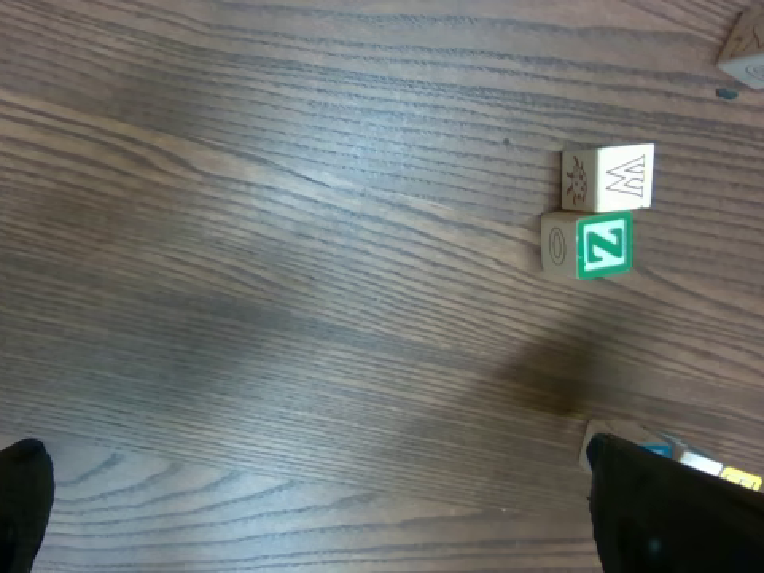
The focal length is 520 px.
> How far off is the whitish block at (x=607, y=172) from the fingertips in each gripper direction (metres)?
Right by 0.138 meters, then up by 0.015 meters, then forward by 0.170 meters.
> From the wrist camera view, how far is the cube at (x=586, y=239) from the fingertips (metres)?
Roughly 0.209 meters.
